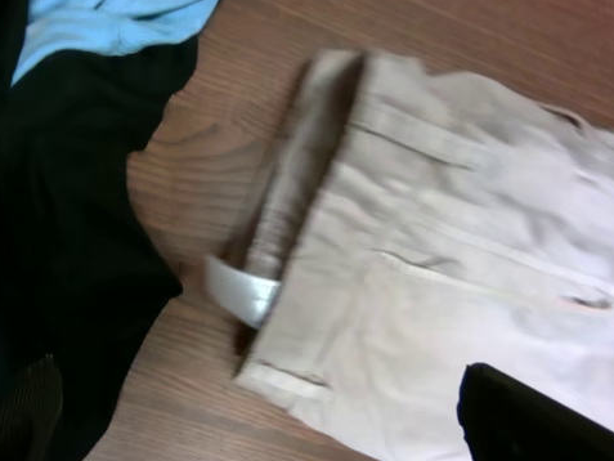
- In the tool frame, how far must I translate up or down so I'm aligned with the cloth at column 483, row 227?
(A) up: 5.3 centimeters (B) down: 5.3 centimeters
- B
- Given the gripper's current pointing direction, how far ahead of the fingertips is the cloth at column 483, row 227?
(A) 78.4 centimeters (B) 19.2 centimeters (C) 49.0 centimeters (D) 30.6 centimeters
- B
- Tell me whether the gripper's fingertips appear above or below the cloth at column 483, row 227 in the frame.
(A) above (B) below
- B
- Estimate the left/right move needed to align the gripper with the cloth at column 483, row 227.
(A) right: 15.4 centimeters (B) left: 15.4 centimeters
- A
